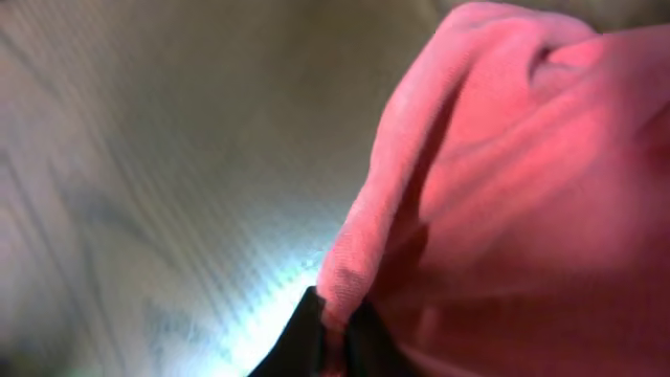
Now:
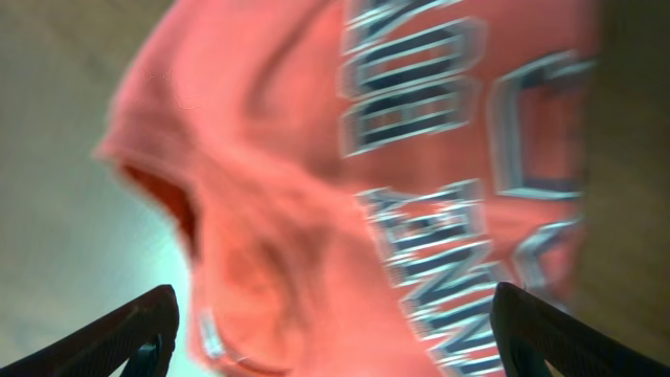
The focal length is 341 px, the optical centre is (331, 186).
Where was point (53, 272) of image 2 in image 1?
out of view
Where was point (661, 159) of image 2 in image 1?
out of view
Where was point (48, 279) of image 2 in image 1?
out of view
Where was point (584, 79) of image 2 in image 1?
out of view
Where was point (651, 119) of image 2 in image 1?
out of view
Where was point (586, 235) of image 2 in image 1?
out of view
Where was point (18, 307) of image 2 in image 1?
out of view
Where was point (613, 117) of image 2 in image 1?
out of view
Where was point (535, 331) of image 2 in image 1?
on the gripper
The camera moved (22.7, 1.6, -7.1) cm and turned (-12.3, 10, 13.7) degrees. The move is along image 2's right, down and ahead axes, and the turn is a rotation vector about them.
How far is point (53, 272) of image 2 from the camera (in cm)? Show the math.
In image 1: out of view, so can't triangulate
Depth ≈ 25.1 cm
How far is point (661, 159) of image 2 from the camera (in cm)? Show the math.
In image 1: out of view, so can't triangulate
Depth ≈ 18.4 cm
